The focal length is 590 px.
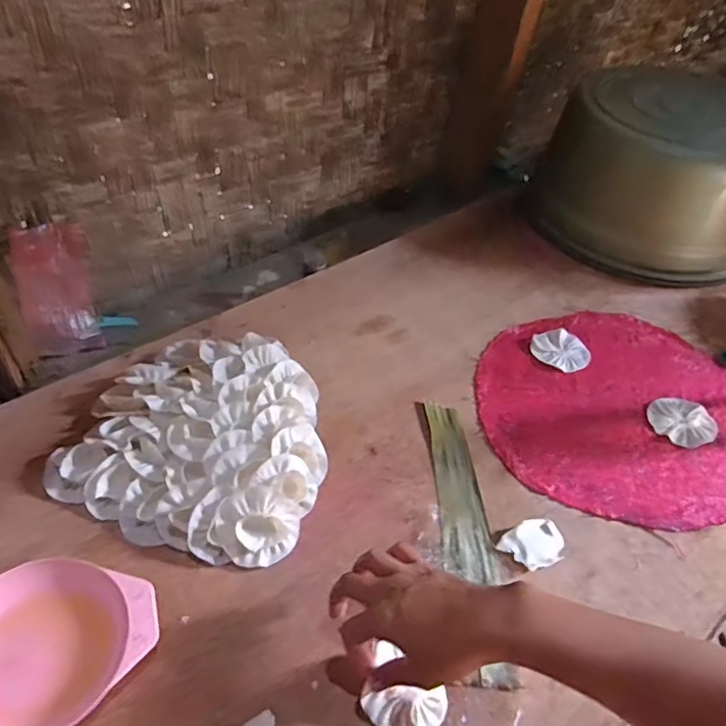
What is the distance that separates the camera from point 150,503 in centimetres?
58.5

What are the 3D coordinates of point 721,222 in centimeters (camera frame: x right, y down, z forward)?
(52.7, -20.6, 86.8)

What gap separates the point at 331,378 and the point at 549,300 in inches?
14.20

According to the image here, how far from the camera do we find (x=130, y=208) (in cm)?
82.8

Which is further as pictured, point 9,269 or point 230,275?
point 230,275

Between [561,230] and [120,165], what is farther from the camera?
[561,230]

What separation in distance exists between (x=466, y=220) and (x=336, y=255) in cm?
24.9

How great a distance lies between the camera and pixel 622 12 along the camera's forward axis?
1.197 meters

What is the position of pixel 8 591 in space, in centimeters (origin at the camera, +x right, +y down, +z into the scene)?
(-30.4, 19.6, 50.6)

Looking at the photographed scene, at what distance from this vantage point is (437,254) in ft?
3.007

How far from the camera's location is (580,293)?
2.895 feet

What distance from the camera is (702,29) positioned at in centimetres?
143.2

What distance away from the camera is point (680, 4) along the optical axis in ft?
4.299

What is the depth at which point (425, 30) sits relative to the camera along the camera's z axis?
0.949 m

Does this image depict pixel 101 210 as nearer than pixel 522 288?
Yes

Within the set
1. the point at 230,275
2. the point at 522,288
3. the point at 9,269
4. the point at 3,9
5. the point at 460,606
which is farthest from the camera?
the point at 230,275

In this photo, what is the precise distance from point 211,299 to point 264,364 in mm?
293

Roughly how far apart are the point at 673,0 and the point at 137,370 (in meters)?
1.360

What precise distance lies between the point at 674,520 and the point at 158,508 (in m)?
0.537

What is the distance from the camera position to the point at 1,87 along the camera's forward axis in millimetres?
643

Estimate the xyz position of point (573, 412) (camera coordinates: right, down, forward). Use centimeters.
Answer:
(25.8, 6.1, 72.5)

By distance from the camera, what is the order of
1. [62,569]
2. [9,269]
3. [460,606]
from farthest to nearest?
[9,269], [62,569], [460,606]

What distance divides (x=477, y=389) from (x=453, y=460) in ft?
0.398
